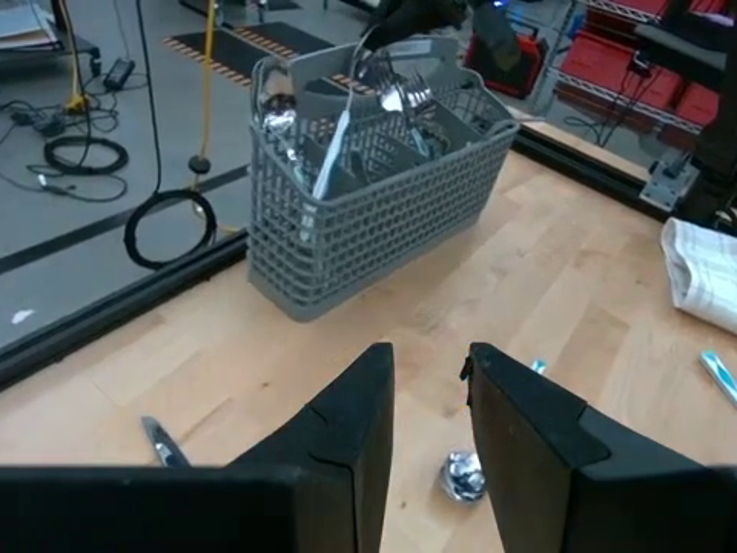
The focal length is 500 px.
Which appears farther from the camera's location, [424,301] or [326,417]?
[424,301]

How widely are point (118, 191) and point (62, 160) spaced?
297 mm

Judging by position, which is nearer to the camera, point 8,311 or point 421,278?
point 421,278

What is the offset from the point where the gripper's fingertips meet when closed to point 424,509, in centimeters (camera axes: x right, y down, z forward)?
(2.4, 14.1, 23.1)

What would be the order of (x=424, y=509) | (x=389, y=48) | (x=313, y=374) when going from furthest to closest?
1. (x=389, y=48)
2. (x=313, y=374)
3. (x=424, y=509)

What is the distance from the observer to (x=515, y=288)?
0.546m

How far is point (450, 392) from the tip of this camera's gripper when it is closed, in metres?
0.327

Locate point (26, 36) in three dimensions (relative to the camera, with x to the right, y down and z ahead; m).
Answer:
(-1.563, -1.101, 2.341)

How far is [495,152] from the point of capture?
0.548 meters

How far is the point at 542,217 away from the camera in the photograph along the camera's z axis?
0.677 metres

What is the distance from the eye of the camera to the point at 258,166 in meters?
0.416

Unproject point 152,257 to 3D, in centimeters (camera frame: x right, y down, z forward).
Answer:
(-67.6, -6.0, 159.1)

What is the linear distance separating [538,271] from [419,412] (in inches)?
10.41

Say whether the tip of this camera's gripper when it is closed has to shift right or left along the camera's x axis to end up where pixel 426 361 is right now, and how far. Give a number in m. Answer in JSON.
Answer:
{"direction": "right", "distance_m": 0.037}

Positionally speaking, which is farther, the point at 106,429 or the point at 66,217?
the point at 66,217

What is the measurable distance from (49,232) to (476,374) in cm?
190.2

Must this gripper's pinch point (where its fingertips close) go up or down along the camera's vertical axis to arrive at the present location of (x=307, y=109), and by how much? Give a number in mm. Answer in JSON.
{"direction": "up", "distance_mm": 158}

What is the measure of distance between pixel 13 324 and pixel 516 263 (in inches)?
54.91

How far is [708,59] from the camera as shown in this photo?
1.065 meters

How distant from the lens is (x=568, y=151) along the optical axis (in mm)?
836

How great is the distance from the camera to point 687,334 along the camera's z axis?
53.9cm

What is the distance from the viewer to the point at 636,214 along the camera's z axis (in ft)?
2.400

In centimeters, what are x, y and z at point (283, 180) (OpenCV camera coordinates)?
(-6.8, -7.6, 40.2)

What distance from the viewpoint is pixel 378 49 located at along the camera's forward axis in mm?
433

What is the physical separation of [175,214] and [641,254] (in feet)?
5.009

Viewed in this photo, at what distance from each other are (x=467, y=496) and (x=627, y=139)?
2959mm

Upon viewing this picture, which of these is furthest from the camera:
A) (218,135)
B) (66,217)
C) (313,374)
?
(218,135)
